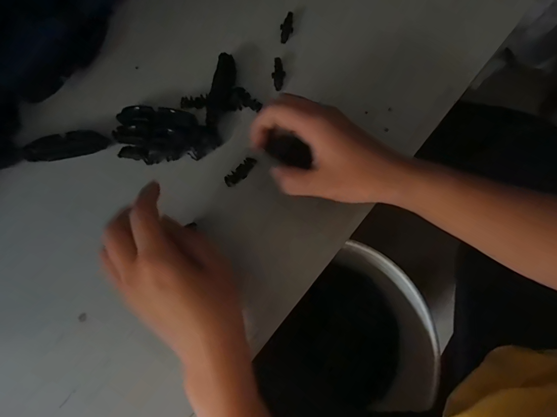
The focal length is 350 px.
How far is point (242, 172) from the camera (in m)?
0.34
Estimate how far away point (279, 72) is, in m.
0.36
